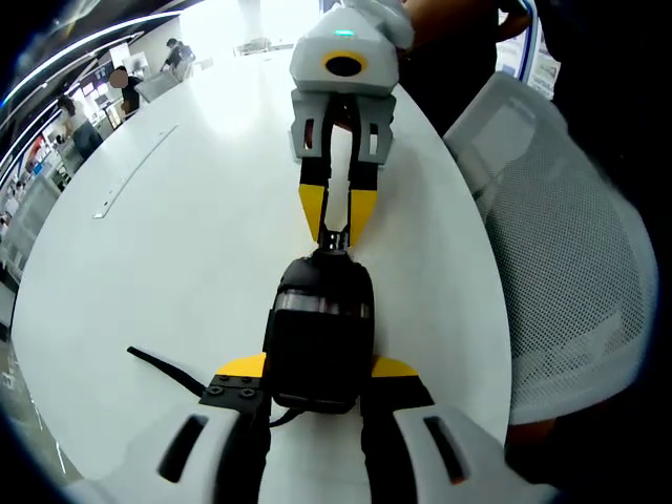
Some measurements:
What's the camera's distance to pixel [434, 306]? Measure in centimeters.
About 17.6cm.
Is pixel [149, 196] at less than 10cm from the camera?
No.
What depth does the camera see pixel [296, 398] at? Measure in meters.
About 0.081m.
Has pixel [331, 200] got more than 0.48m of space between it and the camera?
No.
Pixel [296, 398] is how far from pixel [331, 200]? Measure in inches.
About 7.7in.
